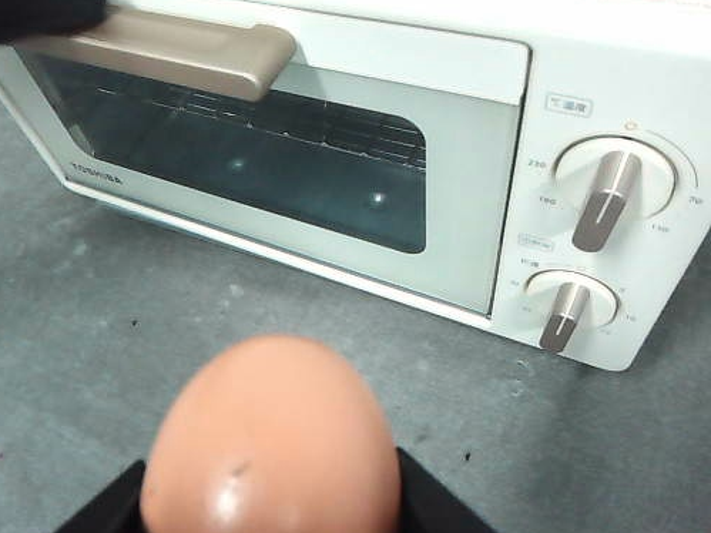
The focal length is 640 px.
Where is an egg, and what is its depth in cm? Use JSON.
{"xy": [272, 486], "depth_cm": 8.8}
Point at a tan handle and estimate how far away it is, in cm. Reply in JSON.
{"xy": [224, 60], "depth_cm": 22.0}
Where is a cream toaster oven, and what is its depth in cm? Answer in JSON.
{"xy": [480, 156], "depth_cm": 23.3}
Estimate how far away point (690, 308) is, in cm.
33.8
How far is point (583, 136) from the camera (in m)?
0.202
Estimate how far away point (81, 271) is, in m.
0.437
